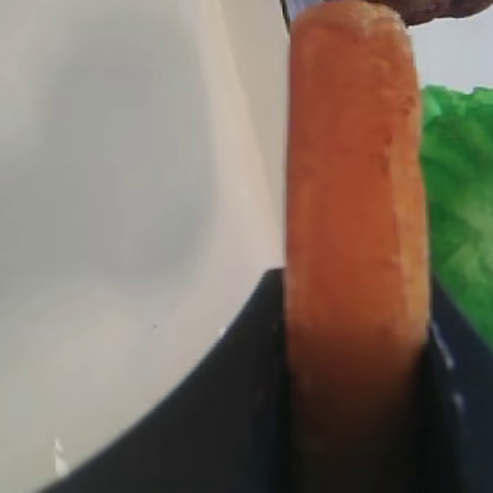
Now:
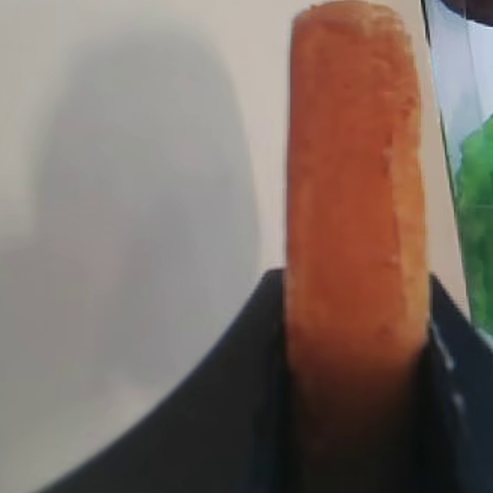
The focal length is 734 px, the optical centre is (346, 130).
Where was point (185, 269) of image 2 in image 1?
[30, 284]
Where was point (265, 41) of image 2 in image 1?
[113, 60]
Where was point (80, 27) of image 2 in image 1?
out of view
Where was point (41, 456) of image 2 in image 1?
out of view
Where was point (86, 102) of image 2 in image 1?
out of view
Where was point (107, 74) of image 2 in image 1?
out of view
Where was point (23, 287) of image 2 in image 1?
out of view
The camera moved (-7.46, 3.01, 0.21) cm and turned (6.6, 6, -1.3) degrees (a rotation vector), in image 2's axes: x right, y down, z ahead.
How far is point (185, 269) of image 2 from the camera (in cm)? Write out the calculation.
Same point in image 1: (30, 284)
Lens distortion: small
Corrected for the turn = (30, 284) rotated by (-6.6, -6, 1.3) degrees = (-83, 377)
Parallax in x = -83 - 185 = -268 px
Pixels from centre = -83 - 346 = -429 px
Depth = (focal length * move right - pixels from centre * move ahead) / parallax = (734 * (-7.46) - (-429) * 0.21) / (-268) = (-5475.64 - (-90.09)) / (-268) = -5385.55 / (-268) = 20.1 cm
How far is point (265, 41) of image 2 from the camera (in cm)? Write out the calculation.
Same point in image 1: (113, 60)
Lens distortion: small
Corrected for the turn = (113, 60) rotated by (-6.6, -6, 1.3) degrees = (27, 137)
Parallax in x = 27 - 265 = -238 px
Pixels from centre = 27 - 346 = -319 px
Depth = (focal length * move right - pixels from centre * move ahead) / parallax = (734 * (-7.46) - (-319) * 0.21) / (-238) = (-5475.64 - (-66.99)) / (-238) = -5408.65 / (-238) = 22.7 cm
